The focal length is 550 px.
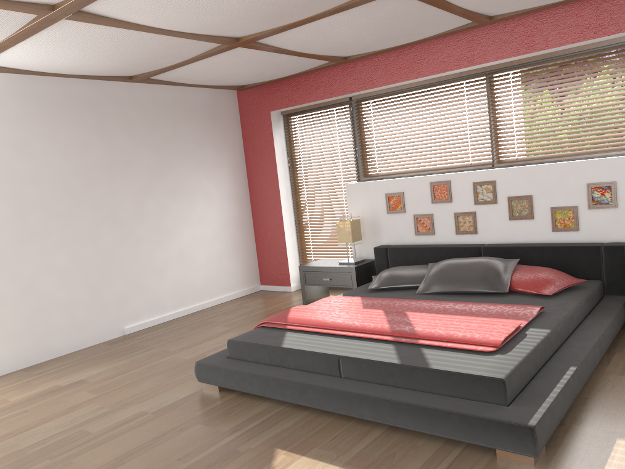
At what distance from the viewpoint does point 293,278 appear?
649 centimetres

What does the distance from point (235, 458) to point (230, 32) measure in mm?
2776

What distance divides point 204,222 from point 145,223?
30.0 inches

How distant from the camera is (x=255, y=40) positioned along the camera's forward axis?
13.4 feet

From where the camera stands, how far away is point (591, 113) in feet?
14.5

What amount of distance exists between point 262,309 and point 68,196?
7.12 ft

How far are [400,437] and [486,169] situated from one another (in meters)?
3.05

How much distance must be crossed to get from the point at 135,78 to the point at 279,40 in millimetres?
1517

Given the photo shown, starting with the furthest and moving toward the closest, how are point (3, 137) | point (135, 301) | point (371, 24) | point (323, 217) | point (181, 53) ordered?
point (323, 217), point (135, 301), point (3, 137), point (181, 53), point (371, 24)

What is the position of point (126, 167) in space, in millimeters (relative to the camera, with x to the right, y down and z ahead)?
(-1821, -656, 5344)

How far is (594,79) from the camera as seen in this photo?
170 inches

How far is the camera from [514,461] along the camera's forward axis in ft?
7.69

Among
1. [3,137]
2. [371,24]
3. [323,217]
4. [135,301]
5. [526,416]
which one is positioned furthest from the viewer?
[323,217]

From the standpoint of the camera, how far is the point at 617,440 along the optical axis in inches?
95.1

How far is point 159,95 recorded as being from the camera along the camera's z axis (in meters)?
5.67

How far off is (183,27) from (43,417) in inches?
104

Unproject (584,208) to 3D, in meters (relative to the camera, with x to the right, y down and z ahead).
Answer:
(2.12, -0.20, 4.25)

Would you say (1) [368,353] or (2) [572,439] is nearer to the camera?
(2) [572,439]

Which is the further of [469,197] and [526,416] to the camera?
[469,197]

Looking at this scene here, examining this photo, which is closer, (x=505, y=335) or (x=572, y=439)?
(x=572, y=439)

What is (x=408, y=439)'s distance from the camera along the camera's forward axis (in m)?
2.64

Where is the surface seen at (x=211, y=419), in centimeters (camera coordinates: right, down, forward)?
(-58, 106, 313)

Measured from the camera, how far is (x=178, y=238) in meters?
5.81
